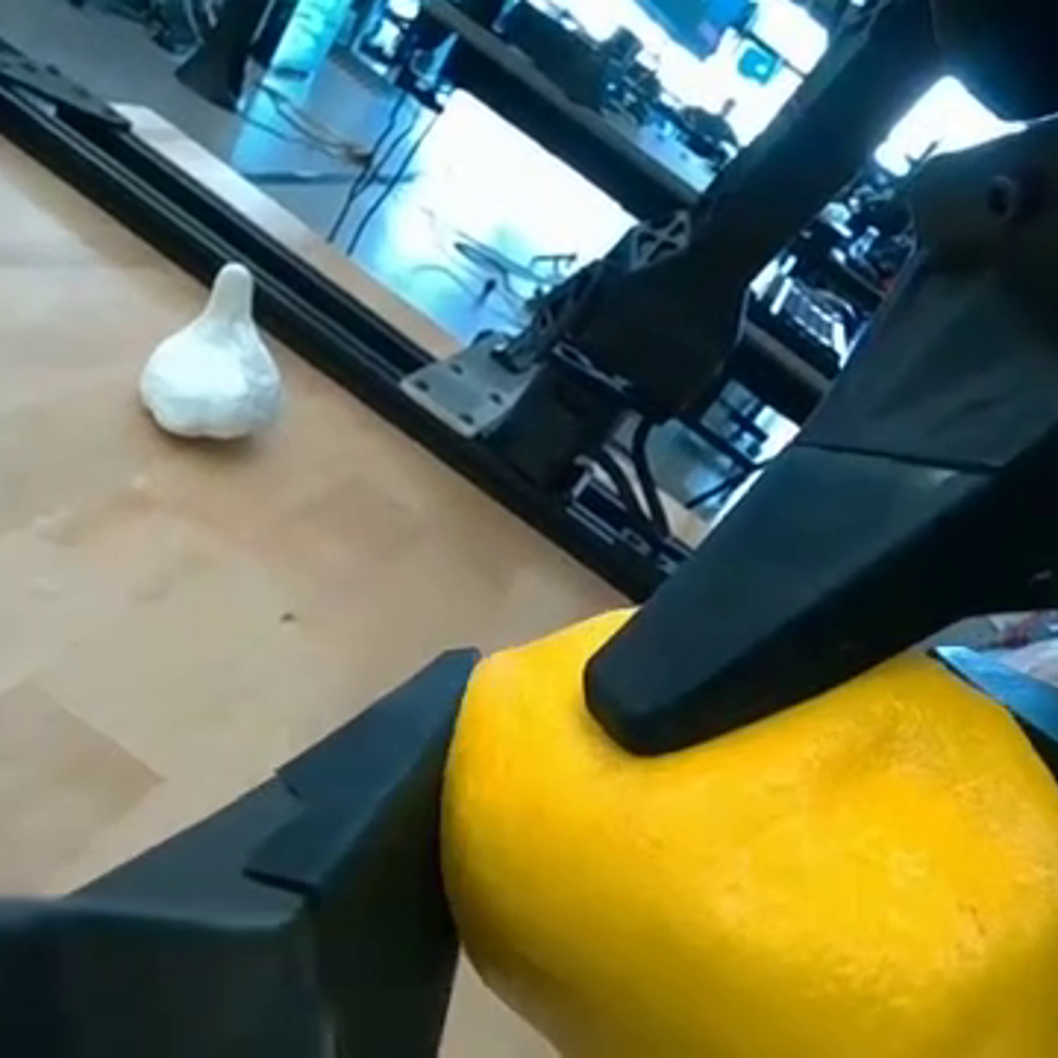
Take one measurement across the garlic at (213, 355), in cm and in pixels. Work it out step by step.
Actual span ≈ 5.0 cm
Edge pixels: (141, 376), (263, 342)
Span in pixels = √((263 - 141)² + (376 - 342)²) = 127 px
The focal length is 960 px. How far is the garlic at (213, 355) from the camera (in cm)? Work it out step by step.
Depth = focal length · actual span / span in pixels = 960 · 5.0 / 127 = 37.8 cm
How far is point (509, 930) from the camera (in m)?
0.076
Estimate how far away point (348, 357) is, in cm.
52.7
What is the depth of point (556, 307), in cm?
51.3
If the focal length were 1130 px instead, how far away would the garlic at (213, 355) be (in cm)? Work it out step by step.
Depth = focal length · actual span / span in pixels = 1130 · 5.0 / 127 = 44.5 cm
